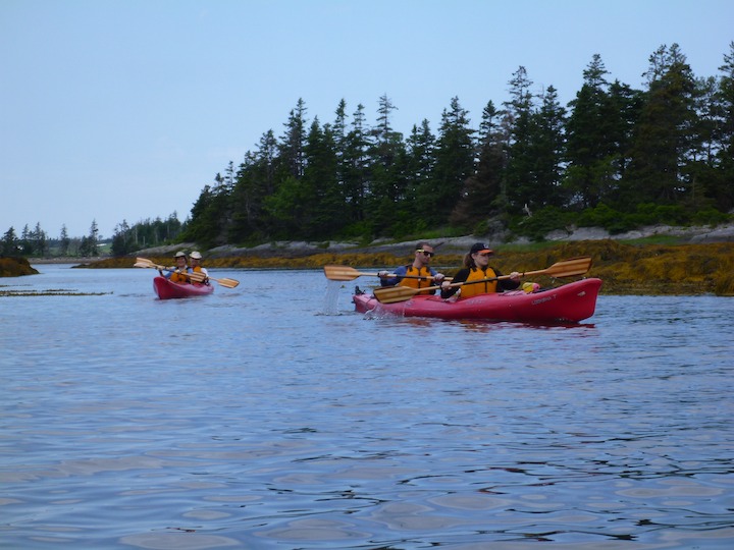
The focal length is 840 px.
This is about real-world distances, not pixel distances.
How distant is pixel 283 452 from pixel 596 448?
2.12 m

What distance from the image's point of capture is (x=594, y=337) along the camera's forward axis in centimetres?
1354

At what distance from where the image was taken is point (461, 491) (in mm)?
4664

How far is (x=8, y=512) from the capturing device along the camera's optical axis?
4.36 meters

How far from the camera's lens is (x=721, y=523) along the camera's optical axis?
398cm

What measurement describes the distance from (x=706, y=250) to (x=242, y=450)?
27317 millimetres

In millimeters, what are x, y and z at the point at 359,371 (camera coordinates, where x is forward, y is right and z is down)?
(10102, -92, 1156)

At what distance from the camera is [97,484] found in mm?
4945

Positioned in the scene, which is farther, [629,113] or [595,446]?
[629,113]

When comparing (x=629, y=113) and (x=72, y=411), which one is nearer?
(x=72, y=411)

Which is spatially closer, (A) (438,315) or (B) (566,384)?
(B) (566,384)

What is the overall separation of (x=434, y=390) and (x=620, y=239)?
4347 centimetres

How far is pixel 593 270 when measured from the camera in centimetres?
2964

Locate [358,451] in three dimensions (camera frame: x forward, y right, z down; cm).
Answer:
(571, -6, 120)

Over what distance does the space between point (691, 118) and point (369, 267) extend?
25.0m

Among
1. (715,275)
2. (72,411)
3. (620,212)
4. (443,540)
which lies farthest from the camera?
(620,212)

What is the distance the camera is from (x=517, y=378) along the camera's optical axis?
9172 millimetres

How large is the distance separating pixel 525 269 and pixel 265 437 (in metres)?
26.5

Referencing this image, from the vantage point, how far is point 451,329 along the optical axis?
15500mm

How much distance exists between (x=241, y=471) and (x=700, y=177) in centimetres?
5535

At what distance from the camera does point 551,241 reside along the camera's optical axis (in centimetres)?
5578

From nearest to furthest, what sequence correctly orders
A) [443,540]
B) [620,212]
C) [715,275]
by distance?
[443,540]
[715,275]
[620,212]

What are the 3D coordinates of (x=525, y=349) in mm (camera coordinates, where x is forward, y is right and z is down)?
(11930, 2246, 1061)
